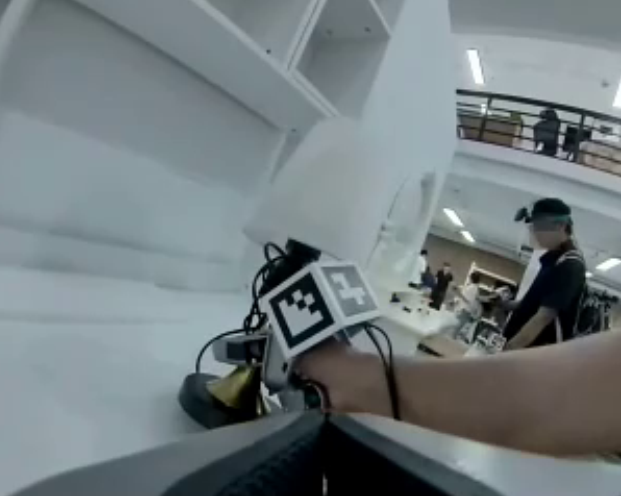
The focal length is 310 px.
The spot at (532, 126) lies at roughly 164.3 inches from the camera.
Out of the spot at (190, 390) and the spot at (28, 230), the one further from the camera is the spot at (28, 230).
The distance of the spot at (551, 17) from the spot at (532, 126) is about 67.2 inches.
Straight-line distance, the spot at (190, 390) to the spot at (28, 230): 18.7 inches.
